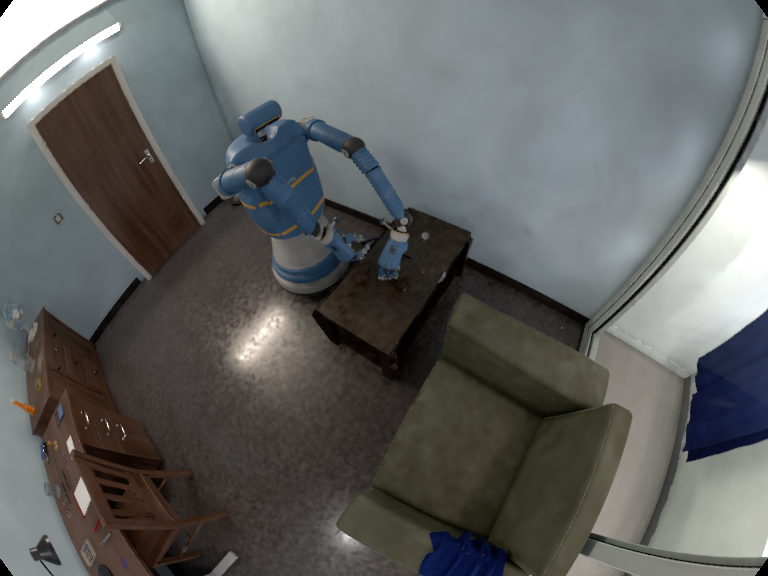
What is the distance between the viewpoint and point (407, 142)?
58.20 inches

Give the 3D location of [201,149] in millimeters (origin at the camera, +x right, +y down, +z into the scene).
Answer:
(-1882, -1428, 2253)

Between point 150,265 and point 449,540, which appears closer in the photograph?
point 449,540

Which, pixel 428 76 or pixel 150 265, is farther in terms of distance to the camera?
pixel 150 265

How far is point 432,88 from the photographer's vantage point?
1121mm

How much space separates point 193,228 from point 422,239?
247.7 cm

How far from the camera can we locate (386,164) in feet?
5.608

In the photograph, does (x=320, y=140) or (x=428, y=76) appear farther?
(x=320, y=140)

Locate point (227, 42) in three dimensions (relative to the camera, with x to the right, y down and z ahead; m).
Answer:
(-1.254, -1.967, 1.406)

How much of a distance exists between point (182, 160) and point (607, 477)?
3619 millimetres

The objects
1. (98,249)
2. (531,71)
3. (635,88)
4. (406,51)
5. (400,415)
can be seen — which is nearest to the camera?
(635,88)

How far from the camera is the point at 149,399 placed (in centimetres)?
156.1

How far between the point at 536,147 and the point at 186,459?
2.720 meters

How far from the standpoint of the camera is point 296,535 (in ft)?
3.601

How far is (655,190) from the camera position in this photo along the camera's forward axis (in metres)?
0.773

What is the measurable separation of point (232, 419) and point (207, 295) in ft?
3.564

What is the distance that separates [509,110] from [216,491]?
2.615 m

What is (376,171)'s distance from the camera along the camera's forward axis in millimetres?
1181

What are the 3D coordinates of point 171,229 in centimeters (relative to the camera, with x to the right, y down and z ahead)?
(-217.7, -59.9, 228.9)

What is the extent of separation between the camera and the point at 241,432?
145.1 cm

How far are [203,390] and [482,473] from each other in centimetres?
179.4

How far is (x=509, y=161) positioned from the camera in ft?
3.939

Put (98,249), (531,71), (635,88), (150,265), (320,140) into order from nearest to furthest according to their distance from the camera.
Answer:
(635,88), (531,71), (320,140), (98,249), (150,265)
